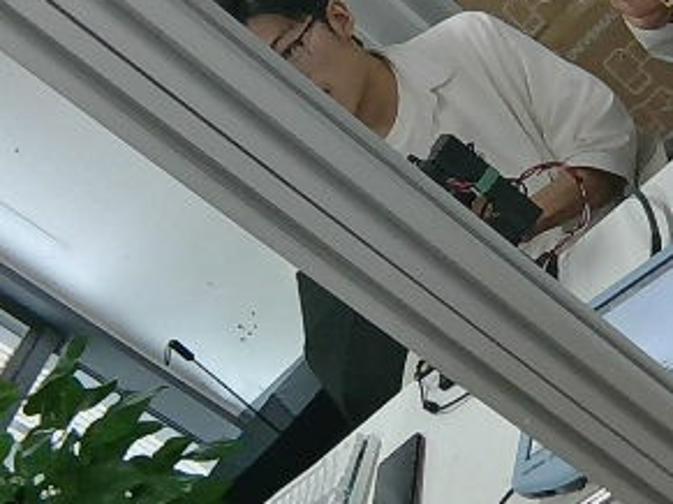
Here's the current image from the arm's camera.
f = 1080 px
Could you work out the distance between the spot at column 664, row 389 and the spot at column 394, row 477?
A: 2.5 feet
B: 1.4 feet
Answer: A: 2.5 feet
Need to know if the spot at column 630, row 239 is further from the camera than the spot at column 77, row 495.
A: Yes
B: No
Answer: B: No
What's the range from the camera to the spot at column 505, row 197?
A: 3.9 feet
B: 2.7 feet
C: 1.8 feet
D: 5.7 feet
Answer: A: 3.9 feet
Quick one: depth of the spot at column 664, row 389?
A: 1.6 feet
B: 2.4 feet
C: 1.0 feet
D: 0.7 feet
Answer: A: 1.6 feet
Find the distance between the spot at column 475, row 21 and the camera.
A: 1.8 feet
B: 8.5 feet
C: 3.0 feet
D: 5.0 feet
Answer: D: 5.0 feet
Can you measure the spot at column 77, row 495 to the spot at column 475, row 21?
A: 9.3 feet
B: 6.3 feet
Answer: B: 6.3 feet
